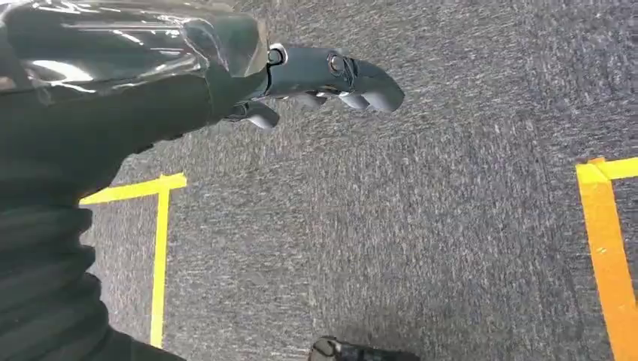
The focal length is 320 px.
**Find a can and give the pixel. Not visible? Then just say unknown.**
unknown

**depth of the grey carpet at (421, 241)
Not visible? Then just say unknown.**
55.9 centimetres

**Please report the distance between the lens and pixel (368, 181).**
61.6 centimetres

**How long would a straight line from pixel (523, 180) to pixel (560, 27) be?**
26.9 centimetres

